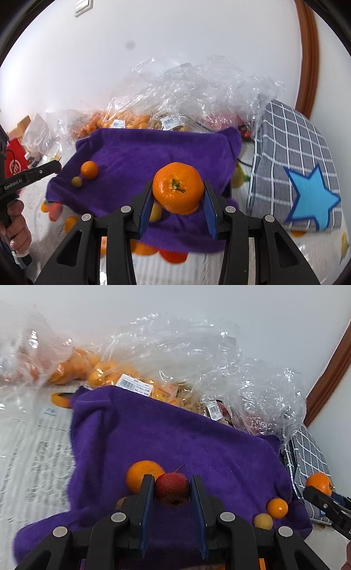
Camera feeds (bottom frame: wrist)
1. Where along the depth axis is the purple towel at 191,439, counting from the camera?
30.6 cm
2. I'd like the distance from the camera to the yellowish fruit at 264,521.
20.9 cm
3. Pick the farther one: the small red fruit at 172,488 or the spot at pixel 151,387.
the spot at pixel 151,387
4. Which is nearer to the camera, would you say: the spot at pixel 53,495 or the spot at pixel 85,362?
the spot at pixel 53,495
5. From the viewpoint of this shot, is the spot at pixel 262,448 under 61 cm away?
yes
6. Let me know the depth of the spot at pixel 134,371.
31.9 cm
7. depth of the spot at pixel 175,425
29.9 cm
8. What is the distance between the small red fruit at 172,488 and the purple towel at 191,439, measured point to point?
19.8 cm
